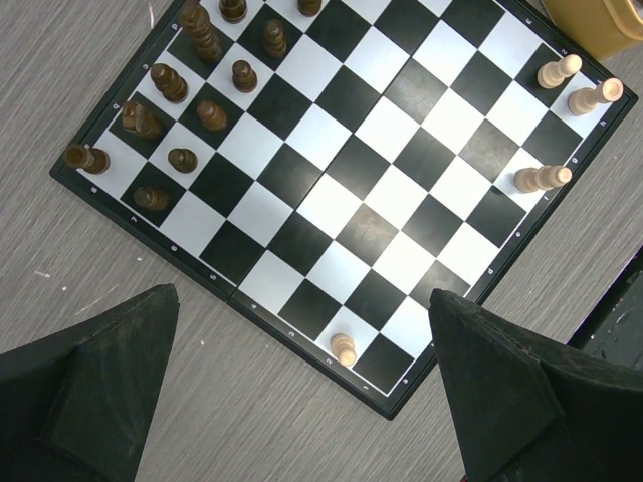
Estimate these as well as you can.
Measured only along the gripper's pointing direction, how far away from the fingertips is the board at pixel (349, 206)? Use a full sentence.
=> In the pointing direction, the distance still to close between the jaws and the board at pixel (349, 206) is 0.122 meters.
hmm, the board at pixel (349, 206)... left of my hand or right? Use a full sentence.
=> To center on the board at pixel (349, 206), the arm must translate right.
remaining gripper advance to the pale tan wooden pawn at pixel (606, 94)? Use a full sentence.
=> Looking down the gripper's axis, the fingertips are behind the pale tan wooden pawn at pixel (606, 94) by 0.155 meters.
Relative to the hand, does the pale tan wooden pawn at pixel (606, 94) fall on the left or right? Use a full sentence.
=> Measured against the claw, the pale tan wooden pawn at pixel (606, 94) lies right.
